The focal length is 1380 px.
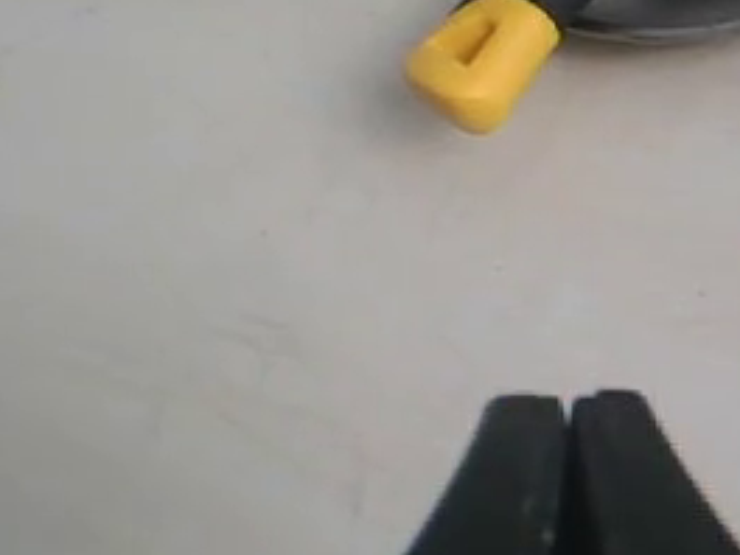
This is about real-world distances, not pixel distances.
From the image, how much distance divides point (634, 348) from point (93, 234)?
212mm

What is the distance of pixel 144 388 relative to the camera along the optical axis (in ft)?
1.403

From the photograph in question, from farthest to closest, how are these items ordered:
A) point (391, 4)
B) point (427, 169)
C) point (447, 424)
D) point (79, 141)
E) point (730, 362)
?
point (79, 141), point (391, 4), point (427, 169), point (447, 424), point (730, 362)

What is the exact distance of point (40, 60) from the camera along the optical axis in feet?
1.807

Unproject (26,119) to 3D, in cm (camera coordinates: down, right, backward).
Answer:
(-6.0, -12.6, -53.4)

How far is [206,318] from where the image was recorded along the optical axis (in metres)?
0.427

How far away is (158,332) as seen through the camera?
1.432ft

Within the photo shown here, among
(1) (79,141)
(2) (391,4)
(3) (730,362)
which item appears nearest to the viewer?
(3) (730,362)

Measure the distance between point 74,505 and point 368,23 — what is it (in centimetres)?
17.0

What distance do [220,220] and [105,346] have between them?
0.051m

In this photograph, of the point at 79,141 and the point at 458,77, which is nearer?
the point at 458,77

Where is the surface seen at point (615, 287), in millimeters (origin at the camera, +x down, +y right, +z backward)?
(3, 62, -347)

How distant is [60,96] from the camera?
0.530 meters

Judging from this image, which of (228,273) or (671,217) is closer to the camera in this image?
(671,217)

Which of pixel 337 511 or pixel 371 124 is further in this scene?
pixel 371 124

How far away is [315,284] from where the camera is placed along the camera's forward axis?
1.336ft

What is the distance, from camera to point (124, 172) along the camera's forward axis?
0.485 metres

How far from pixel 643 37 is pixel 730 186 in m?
0.050

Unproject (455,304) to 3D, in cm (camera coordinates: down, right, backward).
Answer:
(0.7, 2.3, -37.4)

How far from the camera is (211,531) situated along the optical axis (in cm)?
38.7

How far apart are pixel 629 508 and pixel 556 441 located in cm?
1.2

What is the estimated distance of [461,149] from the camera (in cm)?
39.9
